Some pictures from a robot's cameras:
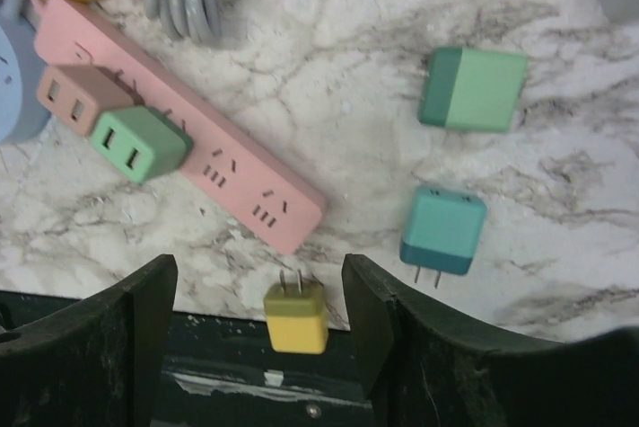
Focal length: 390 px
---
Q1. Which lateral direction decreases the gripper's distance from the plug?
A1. right

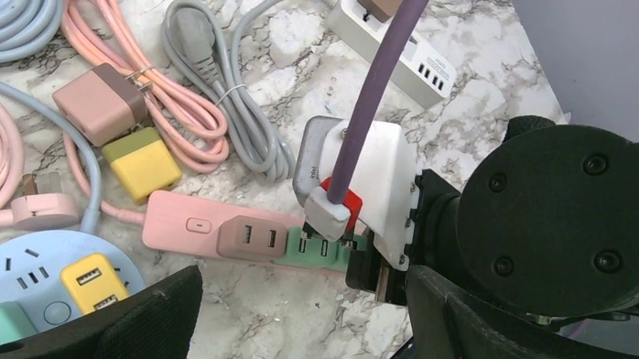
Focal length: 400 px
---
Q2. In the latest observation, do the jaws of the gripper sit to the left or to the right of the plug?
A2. right

